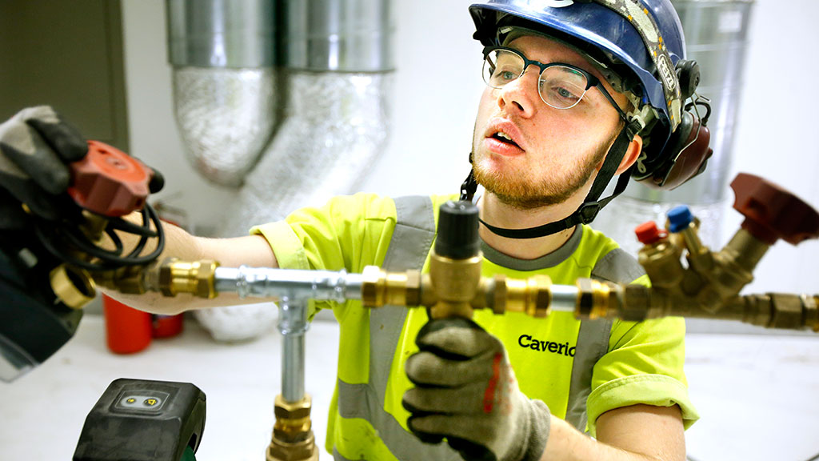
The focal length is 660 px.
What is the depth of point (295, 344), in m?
0.758
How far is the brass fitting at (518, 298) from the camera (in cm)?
73.9
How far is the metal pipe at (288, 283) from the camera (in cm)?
73.6
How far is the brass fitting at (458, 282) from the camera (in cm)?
73.3
